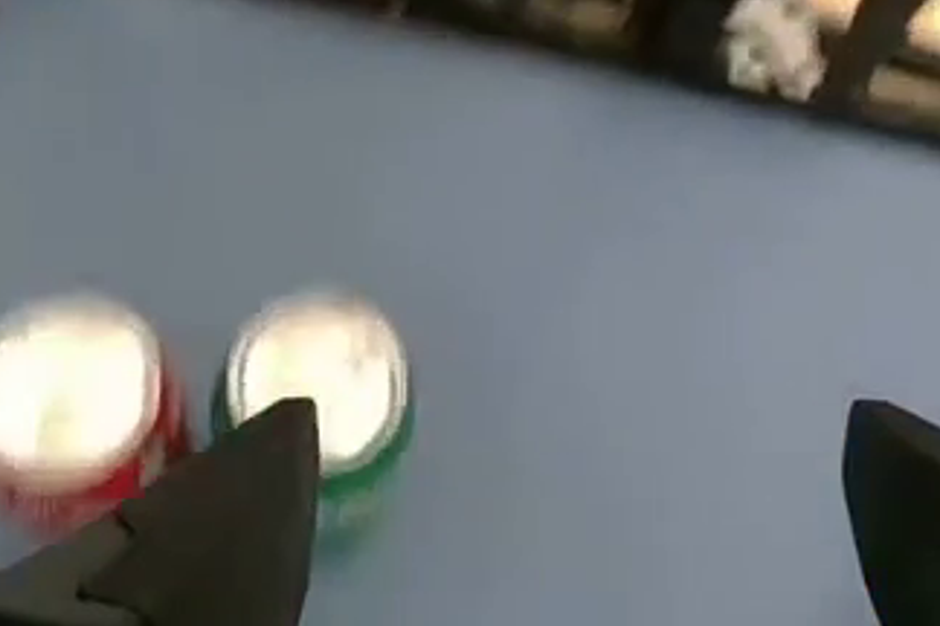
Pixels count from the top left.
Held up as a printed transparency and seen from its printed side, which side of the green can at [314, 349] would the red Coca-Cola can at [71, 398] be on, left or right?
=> left
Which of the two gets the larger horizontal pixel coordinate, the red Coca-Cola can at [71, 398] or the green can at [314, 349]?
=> the green can
